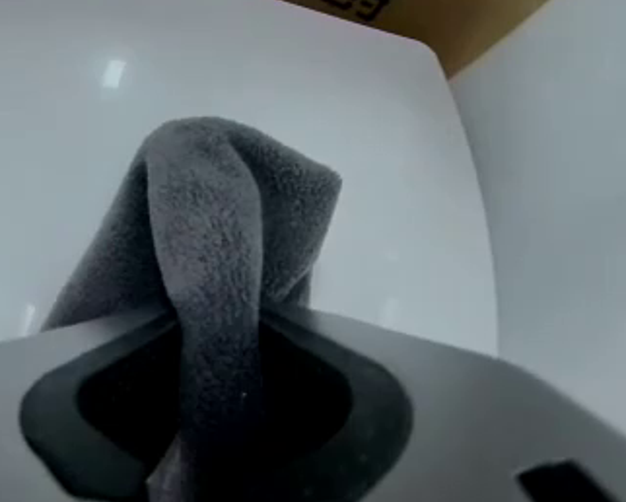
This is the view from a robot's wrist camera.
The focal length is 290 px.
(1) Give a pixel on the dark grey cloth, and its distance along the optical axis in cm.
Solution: column 208, row 246, 9.1 centimetres
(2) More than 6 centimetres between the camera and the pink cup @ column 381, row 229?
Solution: There isn't a pink cup in this view.
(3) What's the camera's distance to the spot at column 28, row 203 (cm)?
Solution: 9.0 centimetres.
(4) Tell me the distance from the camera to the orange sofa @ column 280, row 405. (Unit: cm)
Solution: This photo doesn't show any orange sofa.
